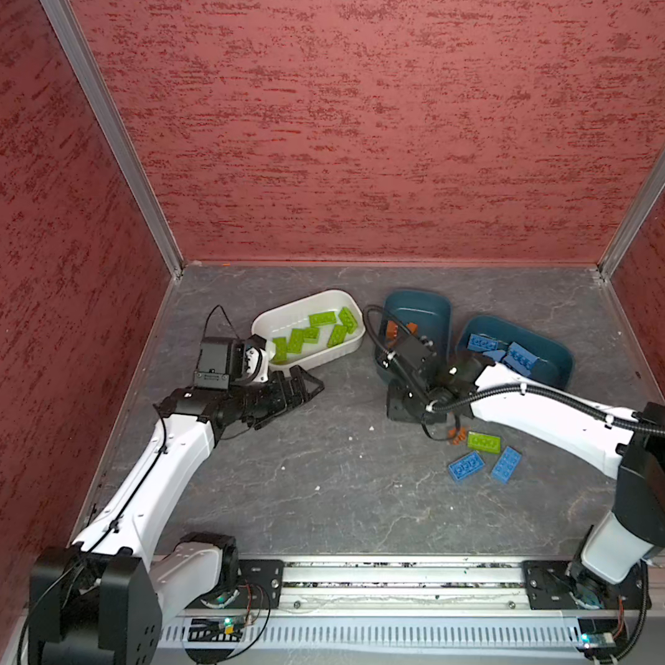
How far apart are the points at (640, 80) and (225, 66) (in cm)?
82.2
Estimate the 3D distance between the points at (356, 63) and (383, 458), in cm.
77.1
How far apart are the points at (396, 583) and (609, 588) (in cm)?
33.0
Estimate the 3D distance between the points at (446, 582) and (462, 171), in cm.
84.0
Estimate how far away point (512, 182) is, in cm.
108.5
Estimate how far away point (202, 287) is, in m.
1.193
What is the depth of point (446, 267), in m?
1.252
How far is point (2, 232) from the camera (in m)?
0.687
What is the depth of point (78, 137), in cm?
87.1
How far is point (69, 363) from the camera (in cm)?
83.7
